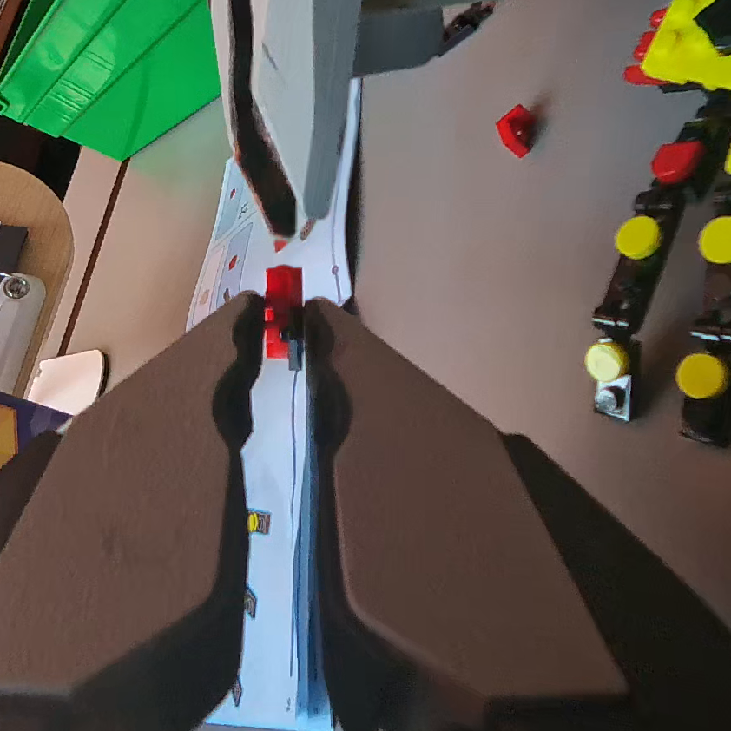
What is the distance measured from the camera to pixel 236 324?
117mm

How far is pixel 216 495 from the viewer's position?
83 millimetres

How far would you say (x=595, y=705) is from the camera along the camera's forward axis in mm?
66

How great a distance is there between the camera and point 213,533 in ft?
0.26

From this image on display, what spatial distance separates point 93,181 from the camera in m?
0.58

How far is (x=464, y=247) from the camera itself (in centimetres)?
20.4

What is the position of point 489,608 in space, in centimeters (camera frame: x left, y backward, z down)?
(-1.2, -7.4, 2.5)

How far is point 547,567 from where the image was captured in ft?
0.26

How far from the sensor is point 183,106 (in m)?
0.42

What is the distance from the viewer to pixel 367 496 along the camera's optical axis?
0.09m

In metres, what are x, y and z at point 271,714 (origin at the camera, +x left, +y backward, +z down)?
(0.026, -0.180, 0.091)
